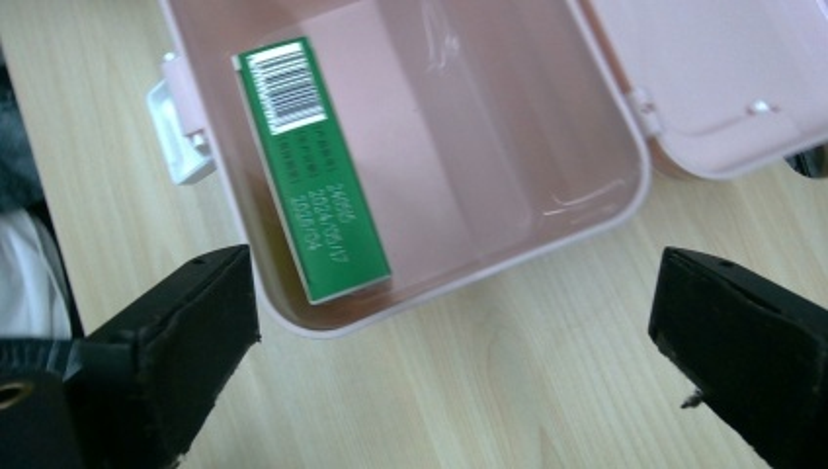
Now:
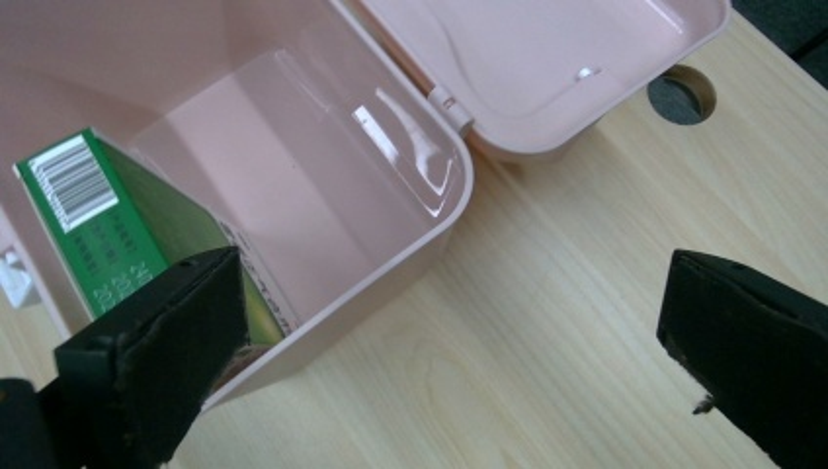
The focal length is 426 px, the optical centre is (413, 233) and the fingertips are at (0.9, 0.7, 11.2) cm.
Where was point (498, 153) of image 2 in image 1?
[666, 167]
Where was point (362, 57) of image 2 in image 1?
[557, 32]
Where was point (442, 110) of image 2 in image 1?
[636, 113]
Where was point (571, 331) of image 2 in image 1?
[633, 340]
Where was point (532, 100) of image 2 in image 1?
[701, 120]
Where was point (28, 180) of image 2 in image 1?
[244, 74]
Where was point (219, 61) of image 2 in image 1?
out of view
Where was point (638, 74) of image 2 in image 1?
[817, 123]
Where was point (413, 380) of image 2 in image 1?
[476, 342]
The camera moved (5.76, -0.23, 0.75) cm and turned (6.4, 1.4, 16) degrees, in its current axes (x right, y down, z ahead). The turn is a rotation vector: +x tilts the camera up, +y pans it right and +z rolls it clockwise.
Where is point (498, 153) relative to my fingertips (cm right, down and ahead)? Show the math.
In image 1: (666, 167)
Lens distortion: small
Corrected for the turn = (666, 167) rotated by (-6.4, -1.4, -16) degrees = (627, 152)
Parallax in x = 627 − 498 = 129 px
Pixels from centre = 627 − 413 = 214 px
Depth = (focal length × move right − pixels from centre × move ahead) / parallax = (426 × 5.76 − 214 × 0.75) / 129 = (2453.76 − 160.5) / 129 = 2293.26 / 129 = 17.8 cm
Right of the camera = (x − centre x) × depth / focal length = (498 − 413) × 17.8 / 426 = 3.6 cm
Down from the camera = (y − centre y) × depth / focal length = (153 − 233) × 17.8 / 426 = -3.3 cm
From the fingertips = (right, down, depth) − fingertips = (3.6, -3.3, 17.8) − (0.9, 0.7, 11.2) = (2.7, -4.0, 6.6) cm
Between the fingers? no
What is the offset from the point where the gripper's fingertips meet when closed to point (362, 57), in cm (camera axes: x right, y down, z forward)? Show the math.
In image 1: (557, 32)
Lens distortion: small
Corrected for the turn = (557, 32) rotated by (-6.4, -1.4, -16) degrees = (488, 60)
Parallax in x = 488 − 362 = 126 px
Pixels from centre = 488 − 413 = 75 px
Depth = (focal length × move right − pixels from centre × move ahead) / parallax = (426 × 5.76 − 75 × 0.75) / 126 = (2453.76 − 56.25) / 126 = 2397.51 / 126 = 19.0 cm
Right of the camera = (x − centre x) × depth / focal length = (362 − 413) × 19.0 / 426 = -2.3 cm
Down from the camera = (y − centre y) × depth / focal length = (57 − 233) × 19.0 / 426 = -7.8 cm
From the fingertips = (right, down, depth) − fingertips = (-2.3, -7.8, 19.0) − (0.9, 0.7, 11.2) = (-3.2, -8.5, 7.8) cm
Between the fingers? no
